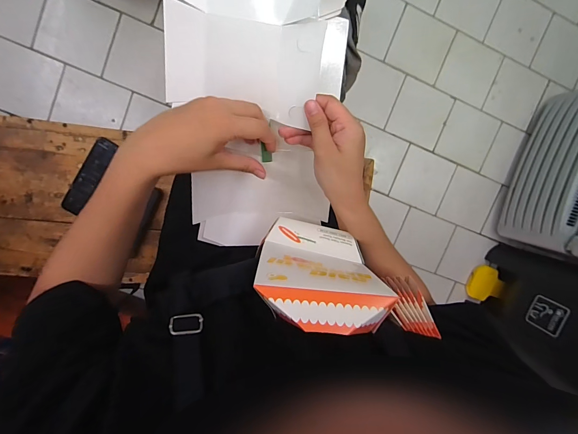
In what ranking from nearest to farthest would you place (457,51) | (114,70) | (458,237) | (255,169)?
1. (255,169)
2. (114,70)
3. (457,51)
4. (458,237)

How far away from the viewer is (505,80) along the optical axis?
1150 mm

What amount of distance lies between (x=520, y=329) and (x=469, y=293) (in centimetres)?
23.1

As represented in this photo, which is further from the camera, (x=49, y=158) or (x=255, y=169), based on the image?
(x=49, y=158)

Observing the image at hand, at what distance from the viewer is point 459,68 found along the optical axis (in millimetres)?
1122

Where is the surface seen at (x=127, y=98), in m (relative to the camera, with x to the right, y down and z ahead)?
(-0.506, -0.370, 0.995)

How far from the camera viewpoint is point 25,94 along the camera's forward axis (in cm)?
99.3

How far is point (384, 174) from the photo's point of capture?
3.781ft

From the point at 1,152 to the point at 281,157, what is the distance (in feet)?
1.817

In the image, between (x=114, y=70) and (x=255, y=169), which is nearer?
(x=255, y=169)

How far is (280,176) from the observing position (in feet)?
1.400

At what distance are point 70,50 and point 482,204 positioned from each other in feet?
5.004

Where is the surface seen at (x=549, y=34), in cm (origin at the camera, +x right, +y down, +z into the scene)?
(94.3, -66.1, 114.8)

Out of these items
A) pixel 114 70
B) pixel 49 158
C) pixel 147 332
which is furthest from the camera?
pixel 114 70

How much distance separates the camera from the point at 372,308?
0.745 ft

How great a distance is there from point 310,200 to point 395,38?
3.035ft

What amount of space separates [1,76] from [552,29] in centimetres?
186.6

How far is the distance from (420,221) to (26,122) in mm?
1170

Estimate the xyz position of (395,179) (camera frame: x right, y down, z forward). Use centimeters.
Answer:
(38.7, -13.8, 115.6)

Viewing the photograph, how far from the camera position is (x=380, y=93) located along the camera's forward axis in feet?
3.589

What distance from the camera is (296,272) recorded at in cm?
26.2

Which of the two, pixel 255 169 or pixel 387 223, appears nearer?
pixel 255 169

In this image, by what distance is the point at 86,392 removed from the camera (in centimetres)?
19.2
